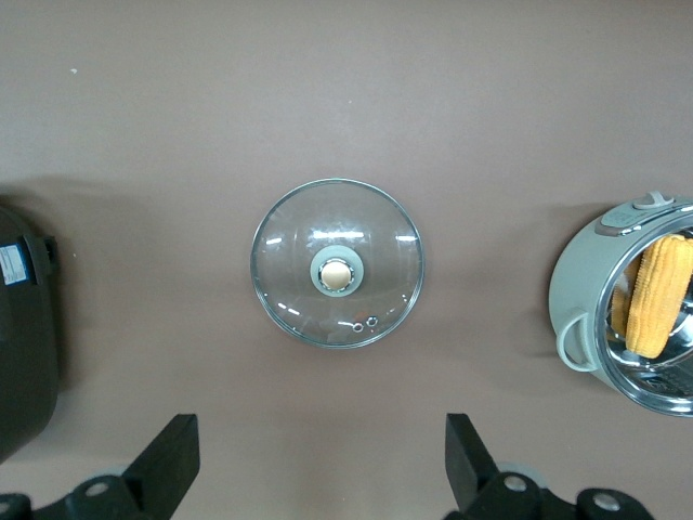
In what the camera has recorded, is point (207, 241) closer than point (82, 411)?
Yes

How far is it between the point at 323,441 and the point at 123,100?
551 mm

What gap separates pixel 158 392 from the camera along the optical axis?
61.9 cm

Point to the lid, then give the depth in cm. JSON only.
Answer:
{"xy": [339, 278], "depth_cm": 53.3}

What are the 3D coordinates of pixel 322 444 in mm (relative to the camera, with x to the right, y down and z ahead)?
(-42, 271, 631)

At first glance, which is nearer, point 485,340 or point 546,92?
point 546,92

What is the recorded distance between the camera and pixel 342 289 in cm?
54.7

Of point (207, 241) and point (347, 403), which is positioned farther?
point (347, 403)

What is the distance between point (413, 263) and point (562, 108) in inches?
10.97

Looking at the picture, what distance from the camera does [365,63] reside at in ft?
1.75

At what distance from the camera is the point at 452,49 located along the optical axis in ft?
1.74

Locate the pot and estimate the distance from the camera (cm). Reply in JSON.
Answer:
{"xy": [565, 291], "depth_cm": 52.9}

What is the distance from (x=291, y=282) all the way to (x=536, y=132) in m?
0.38

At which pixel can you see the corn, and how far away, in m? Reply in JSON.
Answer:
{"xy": [658, 296], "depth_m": 0.500}

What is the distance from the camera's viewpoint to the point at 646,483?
636 millimetres

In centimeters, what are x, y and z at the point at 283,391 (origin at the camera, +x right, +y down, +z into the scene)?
(-9.8, 18.6, 61.6)

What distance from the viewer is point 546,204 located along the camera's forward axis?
56.3 centimetres

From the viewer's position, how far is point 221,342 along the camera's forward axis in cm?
60.4

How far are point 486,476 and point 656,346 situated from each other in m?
0.54

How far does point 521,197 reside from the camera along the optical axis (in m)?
0.56
